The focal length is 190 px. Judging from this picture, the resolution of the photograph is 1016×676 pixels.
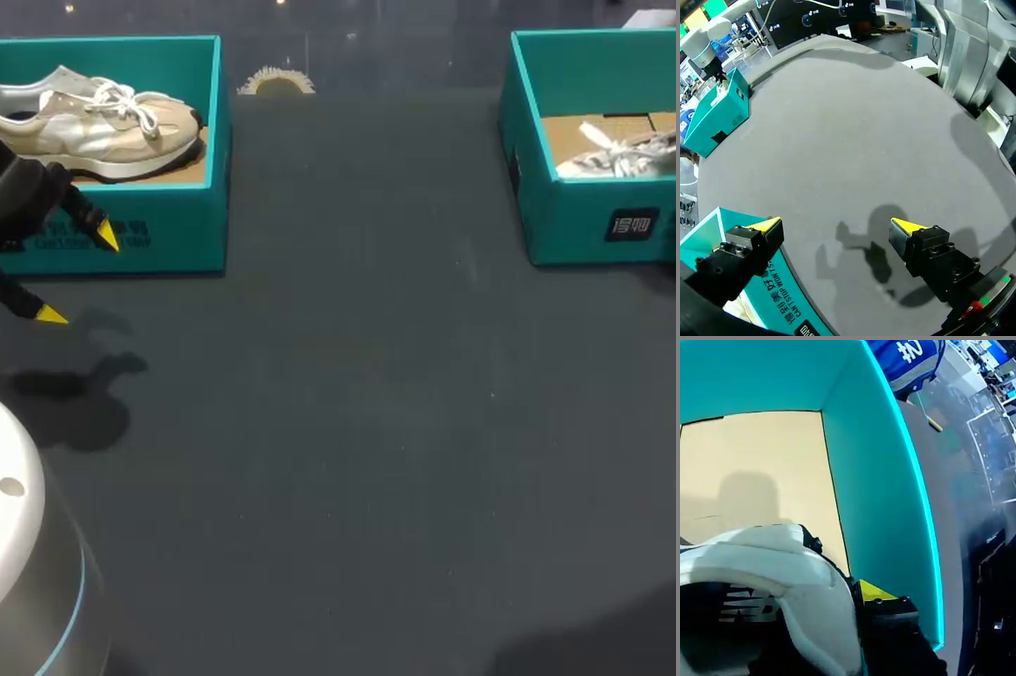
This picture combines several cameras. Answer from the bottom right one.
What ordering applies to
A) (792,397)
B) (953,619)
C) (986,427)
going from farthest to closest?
(986,427) → (953,619) → (792,397)

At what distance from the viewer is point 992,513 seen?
2.19 meters

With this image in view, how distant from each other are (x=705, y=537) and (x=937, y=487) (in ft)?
1.31

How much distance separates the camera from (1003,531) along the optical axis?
90.10 inches

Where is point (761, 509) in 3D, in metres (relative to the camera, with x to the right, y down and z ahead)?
(-0.098, 0.000, 0.194)

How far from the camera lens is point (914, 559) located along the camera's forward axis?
125mm

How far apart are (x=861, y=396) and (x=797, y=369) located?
84 millimetres

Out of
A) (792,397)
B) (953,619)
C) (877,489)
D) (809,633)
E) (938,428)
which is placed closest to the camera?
(809,633)

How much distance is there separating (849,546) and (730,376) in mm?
242

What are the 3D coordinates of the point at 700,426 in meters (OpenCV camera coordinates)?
(-0.194, -0.111, 0.170)

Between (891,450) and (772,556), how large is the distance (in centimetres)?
11.1

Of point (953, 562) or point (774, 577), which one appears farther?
point (953, 562)

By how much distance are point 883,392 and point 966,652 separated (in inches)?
110.43

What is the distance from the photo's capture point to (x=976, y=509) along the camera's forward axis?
1.91 meters

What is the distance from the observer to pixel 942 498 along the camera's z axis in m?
0.35

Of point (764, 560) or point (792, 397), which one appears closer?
point (764, 560)

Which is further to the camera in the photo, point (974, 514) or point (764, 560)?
point (974, 514)

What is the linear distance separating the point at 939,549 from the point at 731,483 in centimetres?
35.5

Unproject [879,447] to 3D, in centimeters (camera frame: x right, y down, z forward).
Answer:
(2.6, -5.1, 14.6)

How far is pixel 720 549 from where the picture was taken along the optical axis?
0.203ft

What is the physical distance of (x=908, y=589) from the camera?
13.0 centimetres

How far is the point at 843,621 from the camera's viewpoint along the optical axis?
0.204 ft

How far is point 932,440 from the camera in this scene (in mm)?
379
